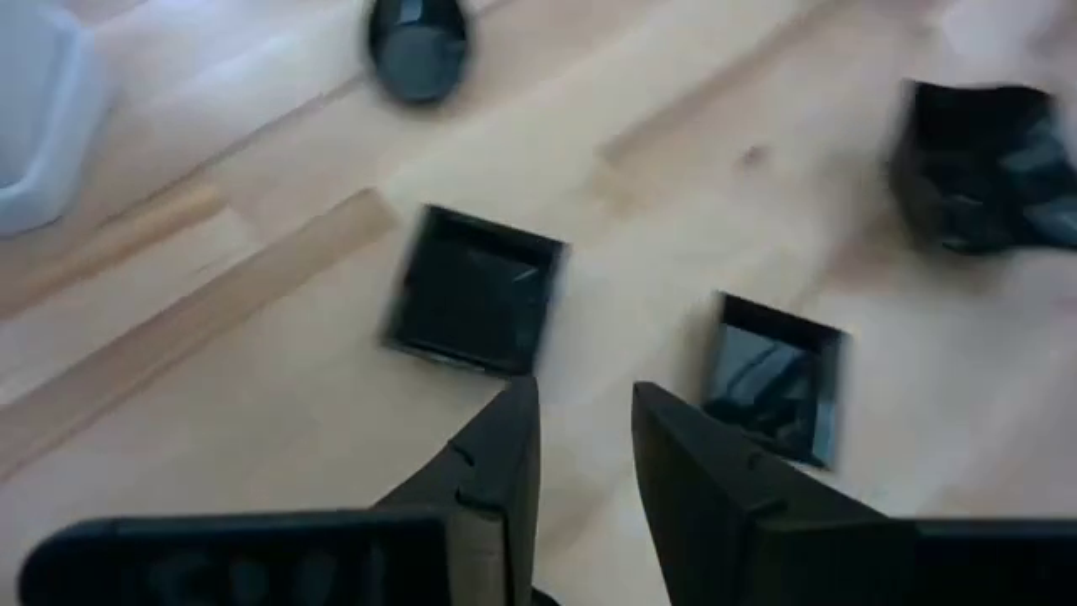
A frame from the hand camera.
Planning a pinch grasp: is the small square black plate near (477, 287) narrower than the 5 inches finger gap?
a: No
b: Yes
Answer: b
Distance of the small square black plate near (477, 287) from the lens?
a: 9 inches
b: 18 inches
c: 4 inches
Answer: a
